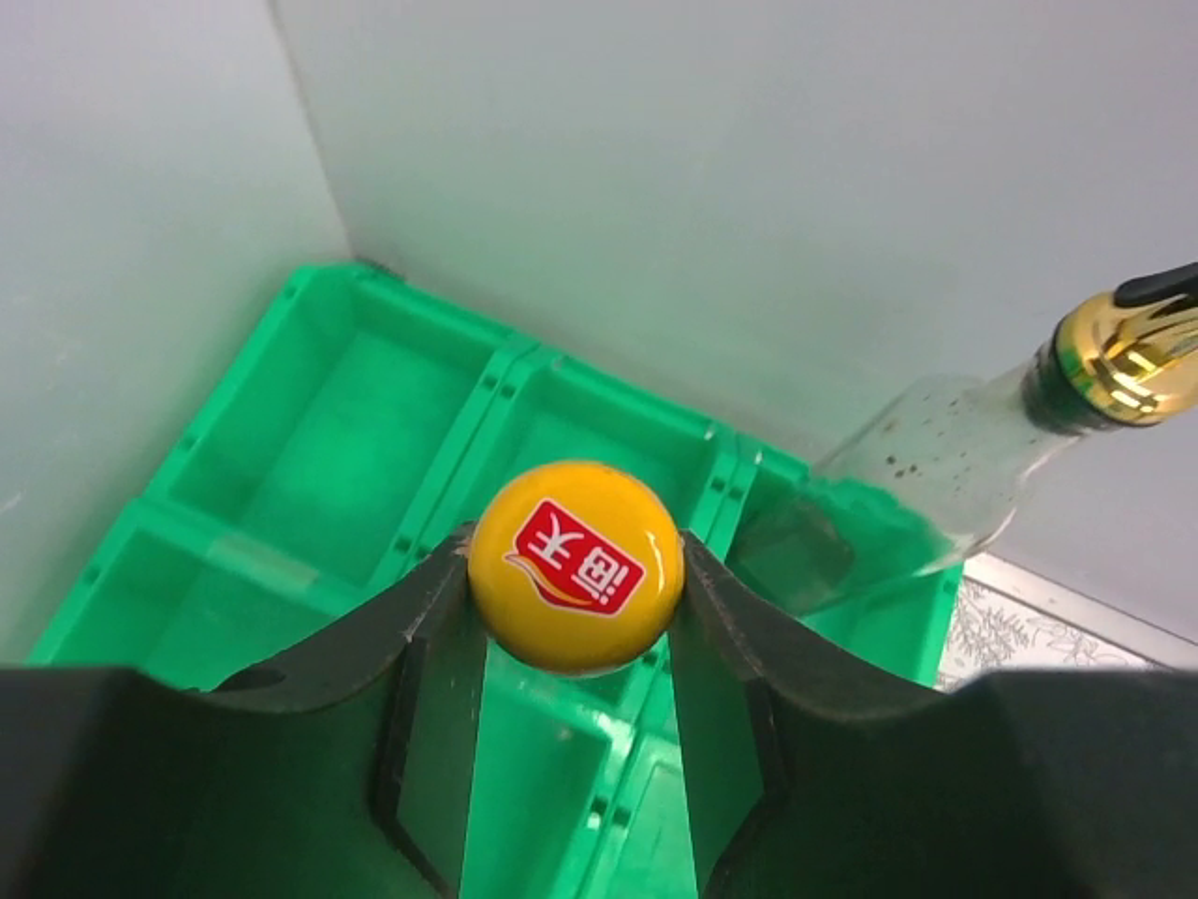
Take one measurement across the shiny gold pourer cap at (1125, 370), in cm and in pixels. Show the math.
True size ≈ 3.4 cm
Edges: (1125, 283), (1125, 424)
Size in the image = 424 − 283 = 141 px
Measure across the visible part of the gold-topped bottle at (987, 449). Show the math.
True size ≈ 4.5 cm
Edges: (938, 377), (1017, 493)
Size in the image = √((1017 − 938)² + (493 − 377)²) = 140 px
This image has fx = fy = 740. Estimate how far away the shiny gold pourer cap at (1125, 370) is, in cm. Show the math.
Depth = focal length × true size ÷ size in the image = 740 × 3.4 ÷ 141 = 17.8 cm
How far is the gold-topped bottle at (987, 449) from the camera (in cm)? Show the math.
Depth = focal length × true size ÷ size in the image = 740 × 4.5 ÷ 140 = 23.8 cm
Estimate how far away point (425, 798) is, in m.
0.089
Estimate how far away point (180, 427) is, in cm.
36.5
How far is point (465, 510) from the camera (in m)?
0.347
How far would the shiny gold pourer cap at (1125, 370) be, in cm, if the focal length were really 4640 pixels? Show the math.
Depth = focal length × true size ÷ size in the image = 4640 × 3.4 ÷ 141 = 111.9 cm
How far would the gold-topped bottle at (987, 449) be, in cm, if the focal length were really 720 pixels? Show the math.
Depth = focal length × true size ÷ size in the image = 720 × 4.5 ÷ 140 = 23.1 cm
